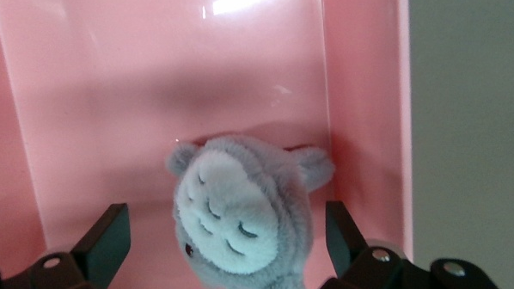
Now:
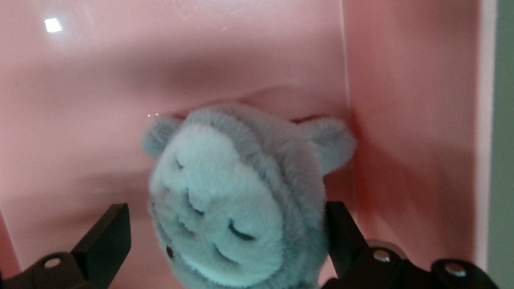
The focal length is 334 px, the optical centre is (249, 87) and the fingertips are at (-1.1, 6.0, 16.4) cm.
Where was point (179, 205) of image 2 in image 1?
[200, 211]
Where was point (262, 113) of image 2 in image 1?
[263, 143]
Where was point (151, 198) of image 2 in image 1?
[176, 206]
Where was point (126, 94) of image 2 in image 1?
[154, 122]
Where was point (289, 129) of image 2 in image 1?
[283, 155]
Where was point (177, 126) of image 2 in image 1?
[196, 151]
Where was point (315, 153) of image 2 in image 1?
[303, 174]
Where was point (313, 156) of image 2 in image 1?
[301, 177]
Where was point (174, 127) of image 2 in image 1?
[194, 152]
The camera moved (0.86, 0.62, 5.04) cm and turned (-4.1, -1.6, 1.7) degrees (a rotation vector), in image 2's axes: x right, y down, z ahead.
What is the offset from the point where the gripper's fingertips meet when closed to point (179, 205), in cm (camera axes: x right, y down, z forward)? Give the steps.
Same point in image 1: (200, 211)
Lens distortion: small
Corrected for the turn = (200, 211) rotated by (4.1, 1.6, -1.7) degrees = (214, 185)
Shift in x = 214 − 179 = 35 px
Pixels from centre = 214 − 249 = -35 px
Depth = (focal length × move right − pixels from centre × move ahead) / shift = (334 × 0.86 − (-35) × 5.04) / 35 = (287.24 − (-176.4)) / 35 = 463.64 / 35 = 13.2 cm
Right of the camera = (x − centre x) × depth / focal length = (179 − 249) × 13.2 / 334 = -2.8 cm
Down from the camera = (y − centre y) × depth / focal length = (205 − 87) × 13.2 / 334 = 4.7 cm
From the fingertips = (right, down, depth) − fingertips = (-2.8, 4.7, 13.2) − (-1.1, 6.0, 16.4) = (-1.7, -1.3, -3.2) cm
Between the fingers? maybe
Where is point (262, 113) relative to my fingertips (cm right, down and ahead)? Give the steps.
Same point in image 1: (263, 143)
Lens distortion: small
Corrected for the turn = (263, 143) rotated by (4.1, 1.6, -1.7) degrees = (273, 118)
Shift in x = 273 − 262 = 11 px
Pixels from centre = 273 − 249 = 24 px
Depth = (focal length × move right − pixels from centre × move ahead) / shift = (334 × 0.86 − 24 × 5.04) / 11 = (287.24 − 120.96) / 11 = 166.28 / 11 = 15.1 cm
Right of the camera = (x − centre x) × depth / focal length = (262 − 249) × 15.1 / 334 = 0.6 cm
Down from the camera = (y − centre y) × depth / focal length = (113 − 87) × 15.1 / 334 = 1.2 cm
From the fingertips = (right, down, depth) − fingertips = (0.6, 1.2, 15.1) − (-1.1, 6.0, 16.4) = (1.7, -4.8, -1.3) cm
Between the fingers? no
